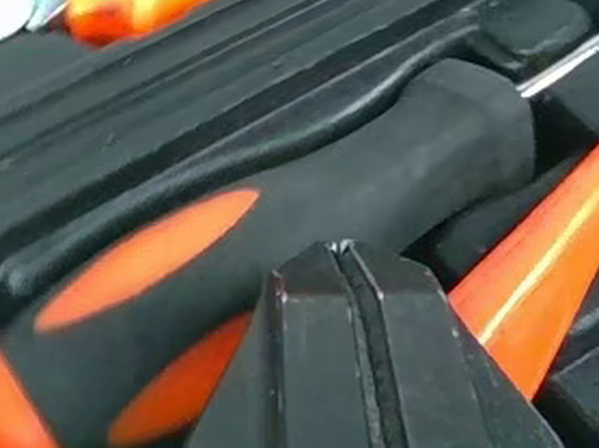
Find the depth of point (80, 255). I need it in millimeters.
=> 111 millimeters
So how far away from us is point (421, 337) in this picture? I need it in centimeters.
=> 7.2 centimeters
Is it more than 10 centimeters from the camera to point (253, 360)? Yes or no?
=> no
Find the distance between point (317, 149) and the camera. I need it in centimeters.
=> 12.5 centimeters
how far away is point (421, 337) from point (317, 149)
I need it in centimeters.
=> 5.8 centimeters
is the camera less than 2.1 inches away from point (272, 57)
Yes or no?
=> no
